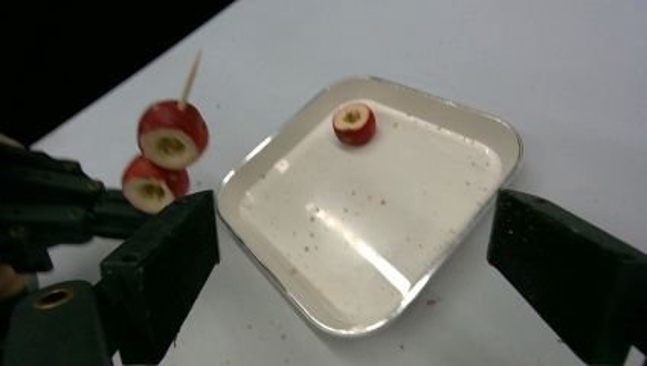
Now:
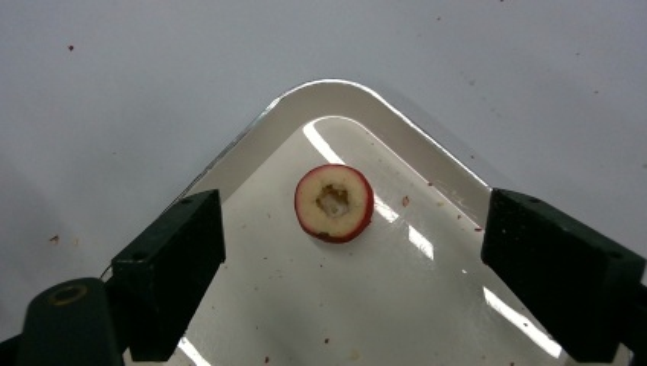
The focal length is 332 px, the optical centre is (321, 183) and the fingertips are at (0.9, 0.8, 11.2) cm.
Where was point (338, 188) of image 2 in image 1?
[354, 112]
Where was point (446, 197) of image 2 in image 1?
[419, 119]
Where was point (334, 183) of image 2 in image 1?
[353, 110]
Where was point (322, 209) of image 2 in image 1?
[346, 121]
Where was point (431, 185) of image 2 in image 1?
[409, 116]
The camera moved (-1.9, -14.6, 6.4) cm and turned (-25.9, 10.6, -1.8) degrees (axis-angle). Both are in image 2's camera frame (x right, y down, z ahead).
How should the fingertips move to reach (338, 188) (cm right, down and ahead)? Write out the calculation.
In image 1: (354, 112)
Lens distortion: small
Corrected for the turn = (354, 112) rotated by (25.9, -10.6, 1.8) degrees = (297, -76)
Shift in y = -76 - 188 = -264 px
Pixels from centre = -76 - 183 = -259 px
Depth = (focal length * move down - pixels from centre * move ahead) / shift = (332 * (-14.6) - (-259) * 6.4) / (-264) = (-4847.2 - (-1657.6)) / (-264) = -3189.6 / (-264) = 12.1 cm
Right of the camera = (x - centre x) * depth / focal length = (338 - 321) * 12.1 / 332 = 0.6 cm
Down from the camera = (y - centre y) * depth / focal length = (188 - 183) * 12.1 / 332 = 0.2 cm
Offset = (right, down, depth) - fingertips = (0.6, 0.2, 12.1) - (0.9, 0.8, 11.2) = (-0.3, -0.6, 0.9) cm
Would closing now pinch that exact spot? maybe
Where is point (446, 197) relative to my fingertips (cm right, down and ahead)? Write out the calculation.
In image 1: (419, 119)
Lens distortion: small
Corrected for the turn = (419, 119) rotated by (25.9, -10.6, 1.8) degrees = (373, -55)
Shift in y = -55 - 197 = -252 px
Pixels from centre = -55 - 183 = -238 px
Depth = (focal length * move down - pixels from centre * move ahead) / shift = (332 * (-14.6) - (-238) * 6.4) / (-252) = (-4847.2 - (-1523.2)) / (-252) = -3324 / (-252) = 13.2 cm
Right of the camera = (x - centre x) * depth / focal length = (446 - 321) * 13.2 / 332 = 5.0 cm
Down from the camera = (y - centre y) * depth / focal length = (197 - 183) * 13.2 / 332 = 0.6 cm
Offset = (right, down, depth) - fingertips = (5.0, 0.6, 13.2) - (0.9, 0.8, 11.2) = (4.1, -0.2, 2.0) cm
Would closing now pinch that exact spot? no
